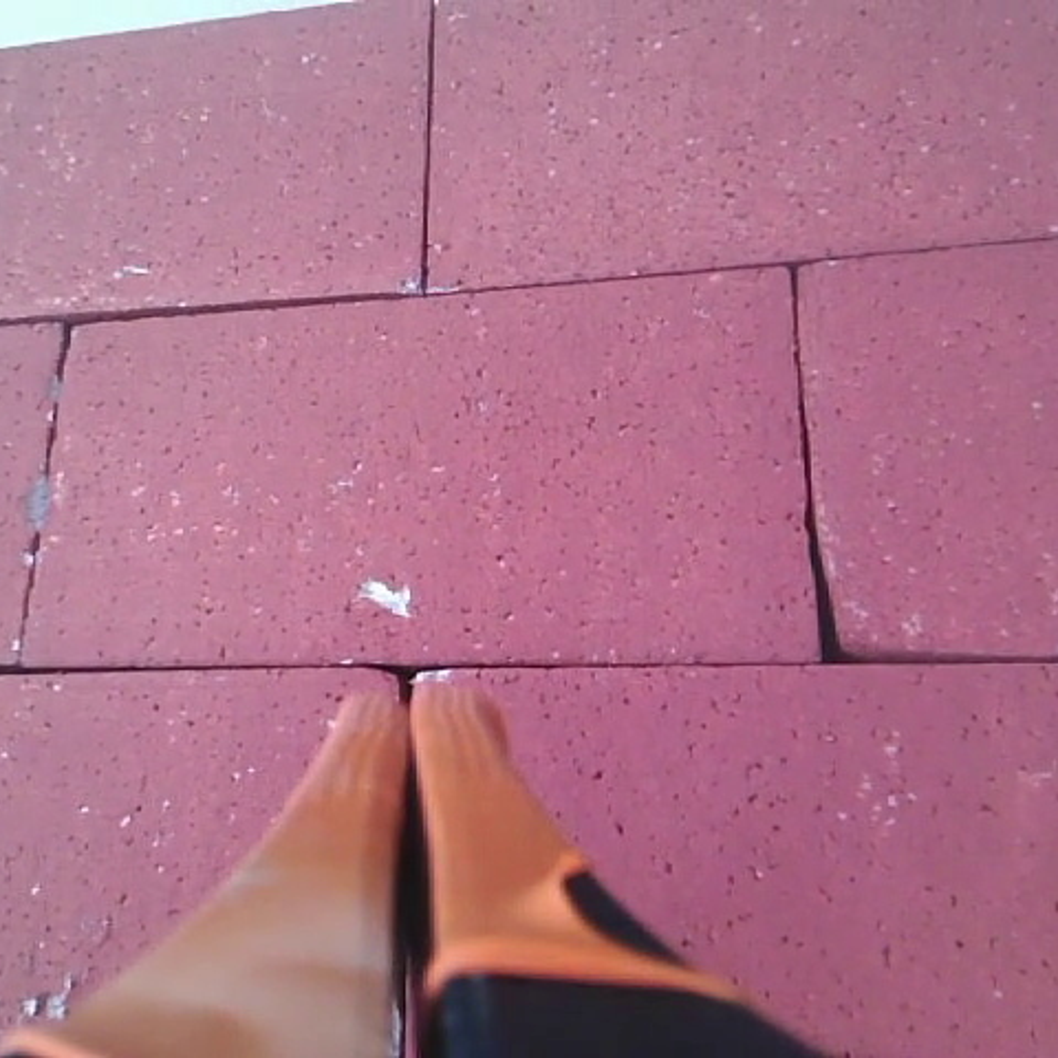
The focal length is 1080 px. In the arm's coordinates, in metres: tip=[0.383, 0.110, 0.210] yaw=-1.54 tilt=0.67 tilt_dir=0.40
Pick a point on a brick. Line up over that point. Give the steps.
Brick: at (968, 369)
Spot straight below the gripper: (589, 774)
Offset right in the picture ≈ 0.105 m
Offset up in the picture ≈ 0.109 m
Picture right, in the arm's axes = (cos(yaw), sin(yaw)) = (cos(-1.54), sin(-1.54)) = (0.031, -1.000)
Picture up, in the arm's axes = (-sin(yaw), cos(yaw)) = (1.000, 0.031)
Move = offset right × picture right + offset up × picture up = 0.105 × (0.031, -1.000) + 0.109 × (1.000, 0.031) = (0.112, -0.102) m
Target = tip + move = (0.383, 0.110) + (0.112, -0.102) = (0.495, 0.008) m
Distance to move = √(0.112² + (-0.102)²) = 0.151 m
Lined up already (within 0.02 m)? 0.151 ≥ 0.02, so no
